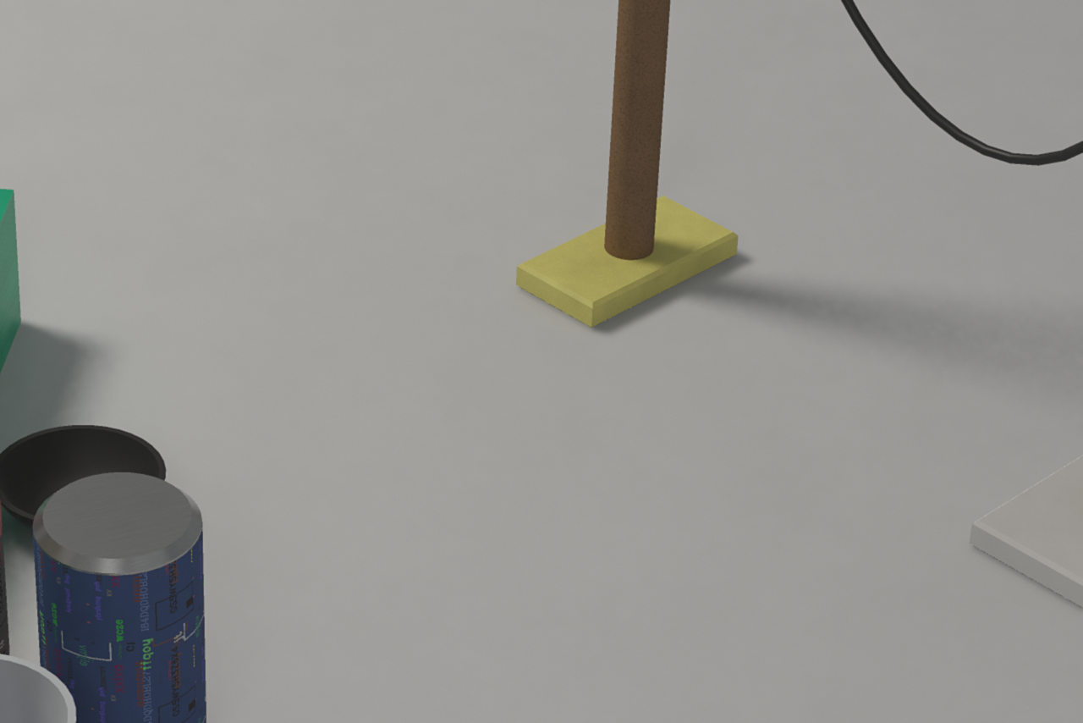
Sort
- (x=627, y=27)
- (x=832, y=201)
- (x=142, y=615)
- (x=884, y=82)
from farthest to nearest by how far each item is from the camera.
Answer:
(x=884, y=82) → (x=832, y=201) → (x=627, y=27) → (x=142, y=615)

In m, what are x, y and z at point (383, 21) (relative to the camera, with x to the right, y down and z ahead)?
(-0.092, -0.198, 1.918)

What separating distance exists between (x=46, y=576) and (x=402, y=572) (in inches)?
9.05

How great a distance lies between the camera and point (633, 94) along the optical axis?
5.325 feet

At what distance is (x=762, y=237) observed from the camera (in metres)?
1.728

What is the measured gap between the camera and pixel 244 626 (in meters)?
1.432

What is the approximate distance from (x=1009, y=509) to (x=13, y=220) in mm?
497

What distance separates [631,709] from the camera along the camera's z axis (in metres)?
1.396

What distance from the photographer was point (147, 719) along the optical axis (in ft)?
4.289

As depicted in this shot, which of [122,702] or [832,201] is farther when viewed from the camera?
[832,201]

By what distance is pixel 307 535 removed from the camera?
4.890 ft

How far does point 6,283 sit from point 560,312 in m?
0.276

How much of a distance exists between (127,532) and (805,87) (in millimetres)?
702

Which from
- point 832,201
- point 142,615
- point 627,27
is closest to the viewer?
point 142,615

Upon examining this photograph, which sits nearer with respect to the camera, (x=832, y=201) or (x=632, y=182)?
(x=632, y=182)

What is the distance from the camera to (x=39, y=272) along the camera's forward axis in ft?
5.481

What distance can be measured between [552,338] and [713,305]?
0.089 meters

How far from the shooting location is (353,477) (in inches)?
60.23

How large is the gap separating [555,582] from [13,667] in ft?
0.973

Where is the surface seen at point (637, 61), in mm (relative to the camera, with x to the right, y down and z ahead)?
(47, -147, 1613)

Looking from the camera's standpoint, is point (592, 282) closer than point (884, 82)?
Yes

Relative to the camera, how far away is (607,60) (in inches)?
74.33

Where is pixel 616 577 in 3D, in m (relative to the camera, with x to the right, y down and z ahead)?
(0.033, 0.097, 1.473)
